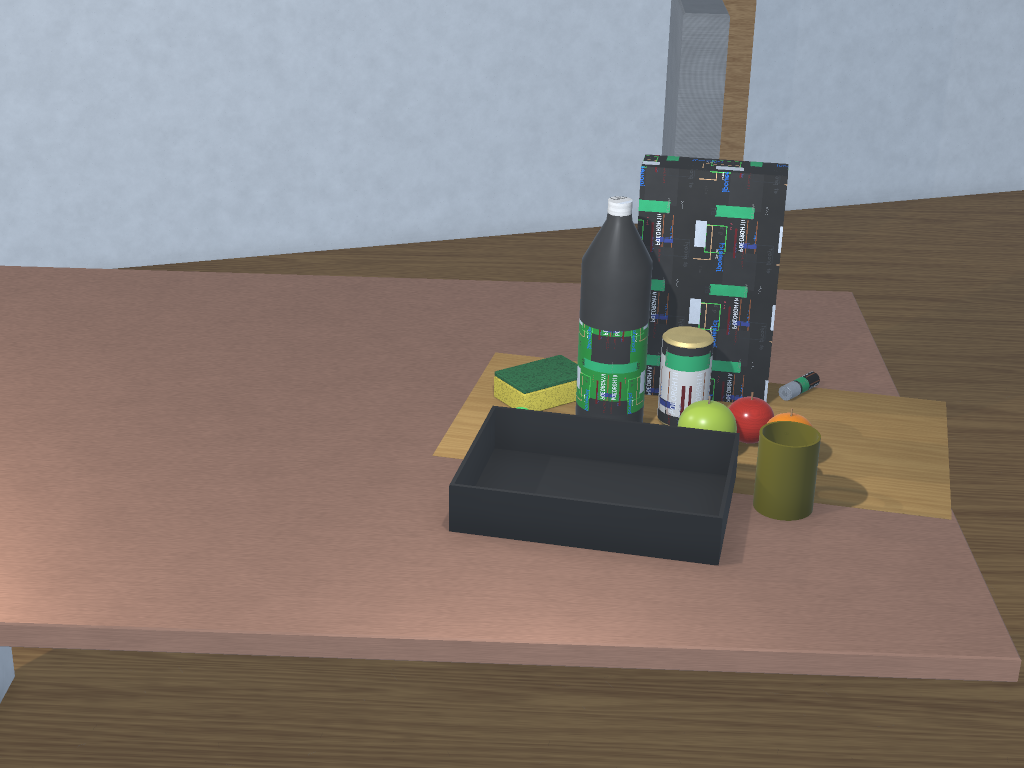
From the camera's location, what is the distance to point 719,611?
1688mm

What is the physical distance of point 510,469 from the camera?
1968 millimetres

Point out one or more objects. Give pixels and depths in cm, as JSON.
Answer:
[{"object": "sponge", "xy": [537, 384], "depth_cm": 211.7}, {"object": "bin", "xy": [597, 474], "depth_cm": 196.1}]

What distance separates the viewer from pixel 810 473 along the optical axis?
1854 mm

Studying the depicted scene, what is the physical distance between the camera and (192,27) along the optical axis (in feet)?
15.36

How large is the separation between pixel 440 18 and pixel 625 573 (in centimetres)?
343.5

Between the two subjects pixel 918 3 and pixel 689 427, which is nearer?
pixel 689 427

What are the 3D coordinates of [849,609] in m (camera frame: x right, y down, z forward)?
(0.358, 0.239, 1.697)

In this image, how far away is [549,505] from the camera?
1788 millimetres

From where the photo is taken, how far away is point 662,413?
209.2cm

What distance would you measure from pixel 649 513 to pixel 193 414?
2.191ft

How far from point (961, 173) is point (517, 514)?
4.34m

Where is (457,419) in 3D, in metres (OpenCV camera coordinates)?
(-0.072, 0.047, 2.101)

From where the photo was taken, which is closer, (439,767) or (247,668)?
(439,767)

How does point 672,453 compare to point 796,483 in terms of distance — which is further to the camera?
point 672,453

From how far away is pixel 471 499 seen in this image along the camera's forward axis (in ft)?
5.93

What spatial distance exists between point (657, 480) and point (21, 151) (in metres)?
3.26

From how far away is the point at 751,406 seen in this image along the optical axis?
2027mm
